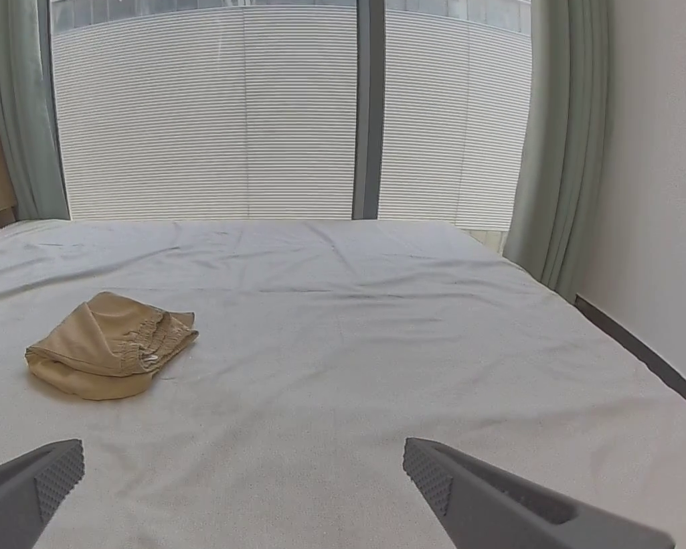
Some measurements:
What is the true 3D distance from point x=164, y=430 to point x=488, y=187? 1.59m
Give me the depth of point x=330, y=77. 1.38m
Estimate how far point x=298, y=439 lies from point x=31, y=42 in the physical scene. 1.69m
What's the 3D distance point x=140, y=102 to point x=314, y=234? 0.96m
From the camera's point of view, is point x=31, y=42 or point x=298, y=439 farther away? point x=31, y=42
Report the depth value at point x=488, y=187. 1.56m
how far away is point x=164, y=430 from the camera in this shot 0.38m
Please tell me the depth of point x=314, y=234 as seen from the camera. 1.21m
